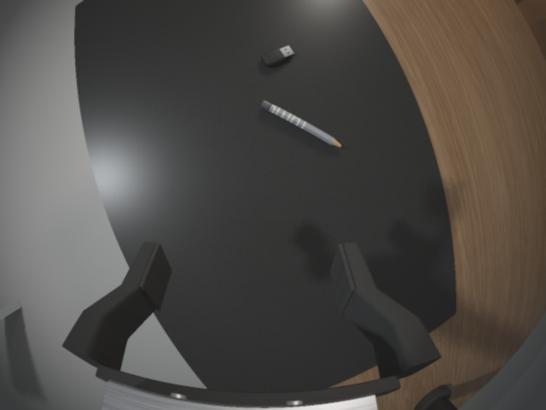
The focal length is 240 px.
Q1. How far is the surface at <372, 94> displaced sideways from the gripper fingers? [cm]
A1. 12.8 cm to the right

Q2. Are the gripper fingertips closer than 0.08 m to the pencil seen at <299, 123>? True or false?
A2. false

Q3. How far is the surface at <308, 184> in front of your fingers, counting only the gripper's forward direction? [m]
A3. 0.122 m

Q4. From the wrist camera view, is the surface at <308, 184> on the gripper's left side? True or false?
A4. false

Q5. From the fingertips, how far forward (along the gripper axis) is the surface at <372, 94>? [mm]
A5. 181 mm

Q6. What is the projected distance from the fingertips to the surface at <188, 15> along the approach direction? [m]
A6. 0.222 m

